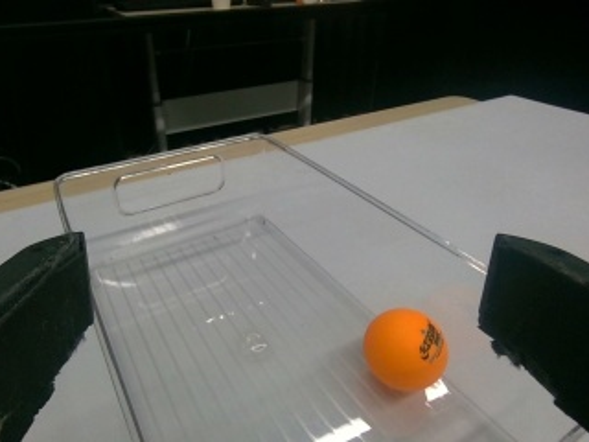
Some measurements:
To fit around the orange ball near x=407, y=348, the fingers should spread 3.9 cm.
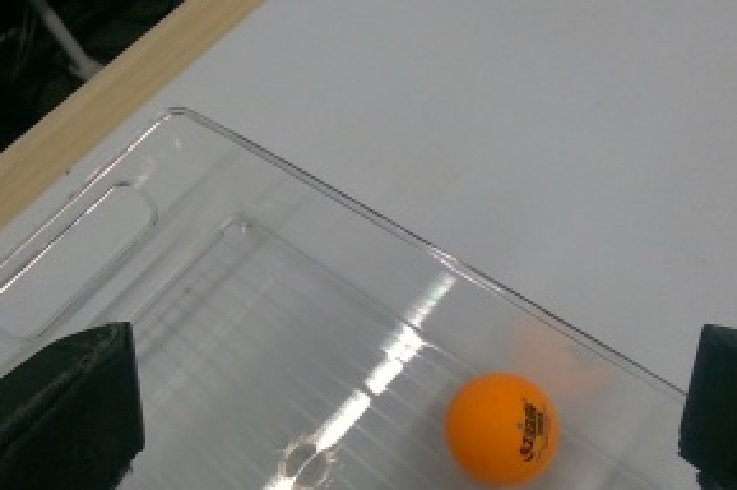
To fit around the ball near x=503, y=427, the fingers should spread 3.8 cm.
